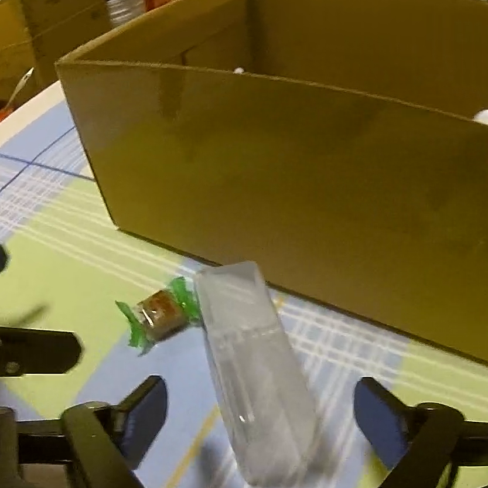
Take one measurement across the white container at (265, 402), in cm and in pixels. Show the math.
True size ≈ 3.2 cm
Opposite edges: (214, 385), (296, 358)
Size in pixels = √((296 - 214)² + (385 - 358)²) = 86 px
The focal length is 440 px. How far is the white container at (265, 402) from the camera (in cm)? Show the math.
Depth = focal length × true size / size in pixels = 440 × 3.2 / 86 = 16.4 cm
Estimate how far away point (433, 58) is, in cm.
29.9
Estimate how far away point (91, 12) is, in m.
1.121
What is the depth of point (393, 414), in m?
0.101
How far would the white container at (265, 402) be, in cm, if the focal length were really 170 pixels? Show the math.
Depth = focal length × true size / size in pixels = 170 × 3.2 / 86 = 6.3 cm
